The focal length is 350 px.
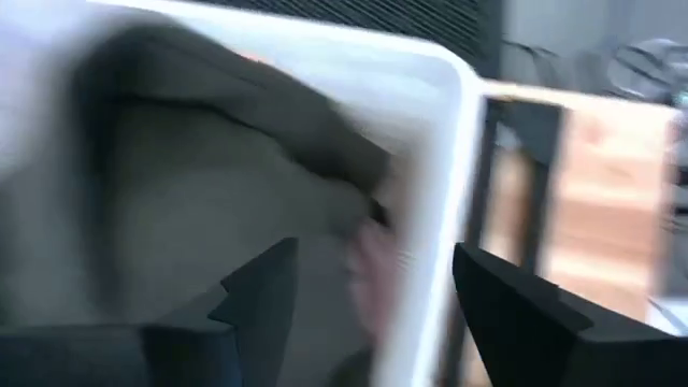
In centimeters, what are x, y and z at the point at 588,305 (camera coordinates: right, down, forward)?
(4.7, 2.1, 6.7)

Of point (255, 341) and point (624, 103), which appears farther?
point (624, 103)

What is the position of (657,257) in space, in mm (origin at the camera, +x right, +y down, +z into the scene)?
(296, 59, 329)

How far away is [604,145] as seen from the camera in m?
0.342

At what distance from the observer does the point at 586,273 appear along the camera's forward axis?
1.084 feet

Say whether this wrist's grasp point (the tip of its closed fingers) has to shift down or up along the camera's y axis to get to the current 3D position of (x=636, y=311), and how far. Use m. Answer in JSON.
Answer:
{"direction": "down", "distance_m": 0.090}

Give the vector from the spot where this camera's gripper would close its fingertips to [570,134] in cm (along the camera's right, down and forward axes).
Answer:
(21.3, -7.9, 23.6)

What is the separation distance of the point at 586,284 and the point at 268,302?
1.179 feet

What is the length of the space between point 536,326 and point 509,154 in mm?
317

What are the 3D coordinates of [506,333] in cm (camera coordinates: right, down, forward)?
(3.6, 3.1, 7.7)

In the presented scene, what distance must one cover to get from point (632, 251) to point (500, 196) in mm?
131

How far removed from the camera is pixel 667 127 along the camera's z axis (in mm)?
341

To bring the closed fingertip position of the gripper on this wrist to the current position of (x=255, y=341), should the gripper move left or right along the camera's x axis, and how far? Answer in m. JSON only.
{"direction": "left", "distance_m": 0.028}

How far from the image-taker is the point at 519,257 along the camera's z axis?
336mm

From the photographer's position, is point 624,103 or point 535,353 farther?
point 624,103

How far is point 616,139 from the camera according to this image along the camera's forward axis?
1.124 ft

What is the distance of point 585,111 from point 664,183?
0.101 metres

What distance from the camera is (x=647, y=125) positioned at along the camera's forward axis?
343 millimetres

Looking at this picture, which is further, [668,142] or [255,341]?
[668,142]

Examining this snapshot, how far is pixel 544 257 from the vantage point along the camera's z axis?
33.4 cm

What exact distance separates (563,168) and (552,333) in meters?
0.335

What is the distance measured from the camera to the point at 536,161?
33.3 centimetres

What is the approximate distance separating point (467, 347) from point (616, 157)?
0.778 ft

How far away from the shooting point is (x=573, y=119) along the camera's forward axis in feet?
1.138

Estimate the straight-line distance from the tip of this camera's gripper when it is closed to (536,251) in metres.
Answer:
0.281
